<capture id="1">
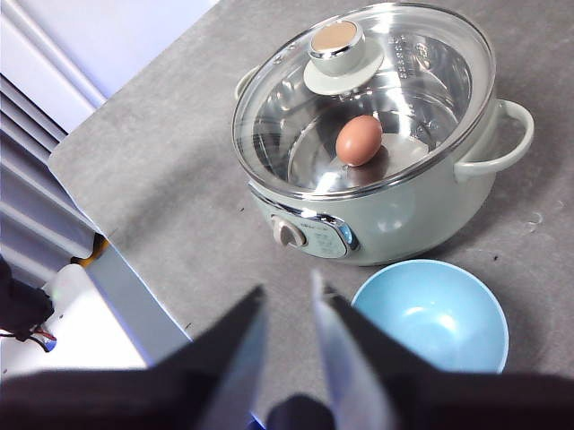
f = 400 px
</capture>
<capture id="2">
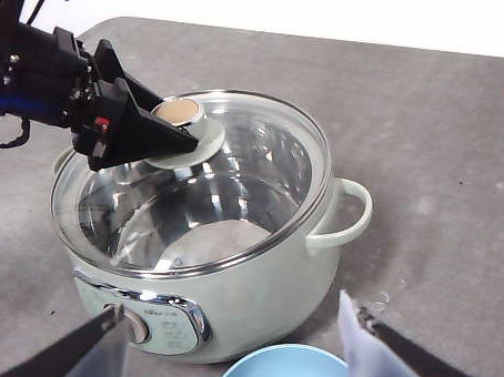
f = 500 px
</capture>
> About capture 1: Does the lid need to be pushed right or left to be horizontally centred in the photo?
left
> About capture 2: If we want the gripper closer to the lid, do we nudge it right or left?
left
